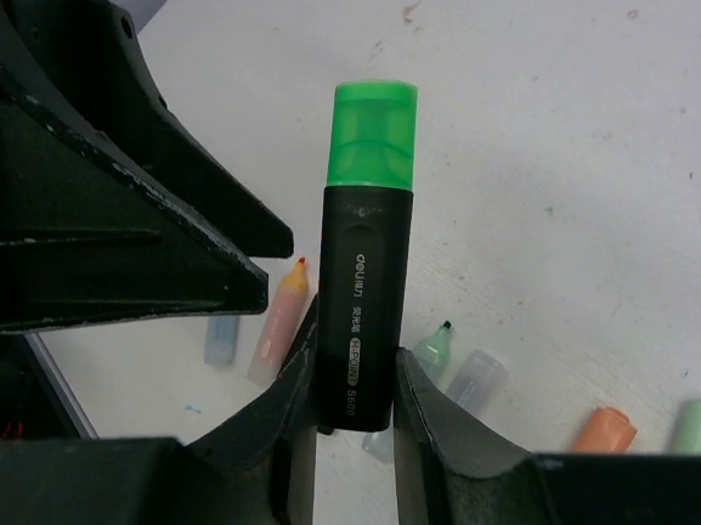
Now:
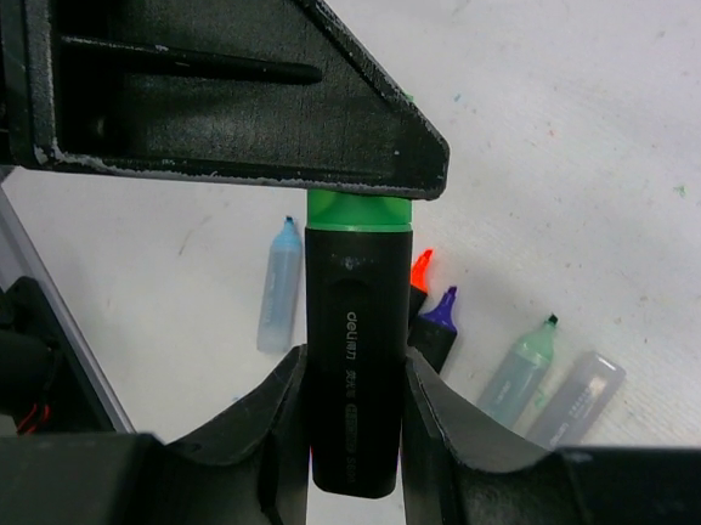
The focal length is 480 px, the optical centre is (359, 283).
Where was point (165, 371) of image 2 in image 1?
[127, 386]
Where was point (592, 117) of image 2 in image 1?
[481, 149]
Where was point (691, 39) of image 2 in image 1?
[558, 82]
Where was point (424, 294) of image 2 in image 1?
hidden
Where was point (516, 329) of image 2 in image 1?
[419, 334]
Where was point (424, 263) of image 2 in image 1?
hidden
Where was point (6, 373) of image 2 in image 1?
out of view
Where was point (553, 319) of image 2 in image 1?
[447, 324]
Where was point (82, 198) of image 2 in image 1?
hidden
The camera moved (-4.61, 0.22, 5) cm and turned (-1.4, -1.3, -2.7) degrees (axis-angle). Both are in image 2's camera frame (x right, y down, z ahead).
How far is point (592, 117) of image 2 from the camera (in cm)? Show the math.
Same point in image 1: (481, 149)
Lens distortion: small
Without the rotation = (481, 149) rotated by (1.4, 1.3, 2.7) degrees = (500, 142)
Disparity in x = 500 - 592 = -92 px
Pixels from centre = 500 - 359 = 141 px
Depth = (focal length * move right - pixels from centre * move ahead) / disparity = (480 * (-4.61) - 141 * 5) / (-92) = (-2212.8 - 705) / (-92) = -2917.8 / (-92) = 31.7 cm
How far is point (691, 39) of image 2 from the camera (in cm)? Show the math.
Same point in image 1: (558, 82)
Lens distortion: small
Without the rotation = (558, 82) rotated by (1.4, 1.3, 2.7) degrees = (583, 76)
Disparity in x = 583 - 691 = -108 px
Pixels from centre = 583 - 359 = 224 px
Depth = (focal length * move right - pixels from centre * move ahead) / disparity = (480 * (-4.61) - 224 * 5) / (-108) = (-2212.8 - 1120) / (-108) = -3332.8 / (-108) = 30.9 cm
